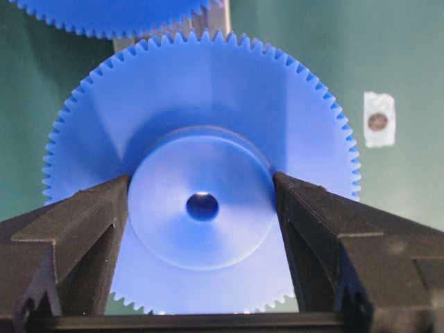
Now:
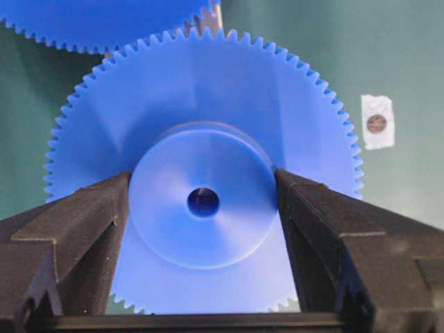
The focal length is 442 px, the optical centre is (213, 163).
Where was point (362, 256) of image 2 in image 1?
on the gripper
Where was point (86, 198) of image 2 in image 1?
on the gripper
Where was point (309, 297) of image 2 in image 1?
on the gripper
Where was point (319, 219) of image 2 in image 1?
on the gripper
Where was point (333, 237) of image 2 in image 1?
on the gripper
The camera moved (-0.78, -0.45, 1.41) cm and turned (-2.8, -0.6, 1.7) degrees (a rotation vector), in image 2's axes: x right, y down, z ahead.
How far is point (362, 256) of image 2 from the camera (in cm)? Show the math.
Match in image 1: it moves with the camera, so can't triangulate
Depth by eye: about 9.0 cm
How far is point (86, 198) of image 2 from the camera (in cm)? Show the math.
Match in image 1: it moves with the camera, so can't triangulate
Depth by eye: about 13.0 cm
